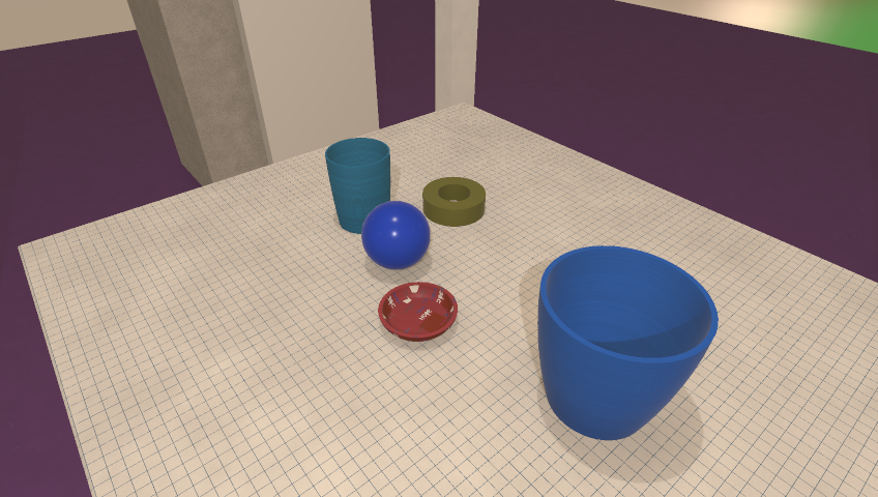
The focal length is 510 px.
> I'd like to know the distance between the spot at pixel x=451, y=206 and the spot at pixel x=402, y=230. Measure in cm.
About 9.3 cm
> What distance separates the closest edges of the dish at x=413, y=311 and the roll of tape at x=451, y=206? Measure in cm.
About 9.6 cm
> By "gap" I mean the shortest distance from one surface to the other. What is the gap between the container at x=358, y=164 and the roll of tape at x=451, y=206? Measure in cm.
About 3.2 cm
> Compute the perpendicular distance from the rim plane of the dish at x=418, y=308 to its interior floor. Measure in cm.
About 0.9 cm
